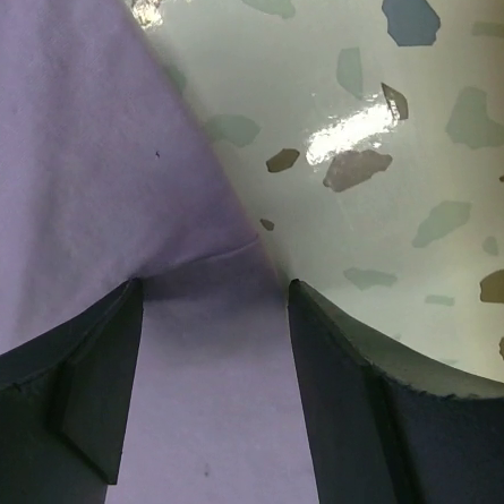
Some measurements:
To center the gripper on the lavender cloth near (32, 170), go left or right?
left

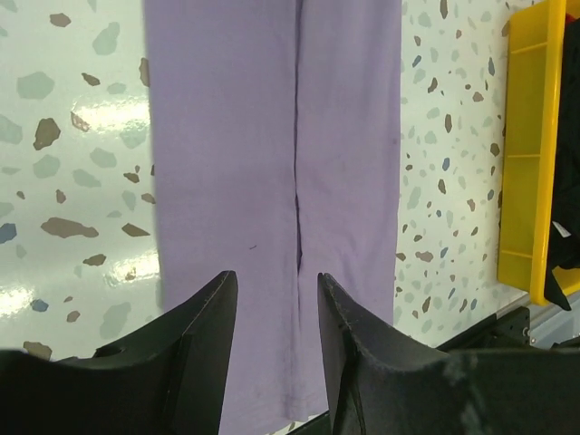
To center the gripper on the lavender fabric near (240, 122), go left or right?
left

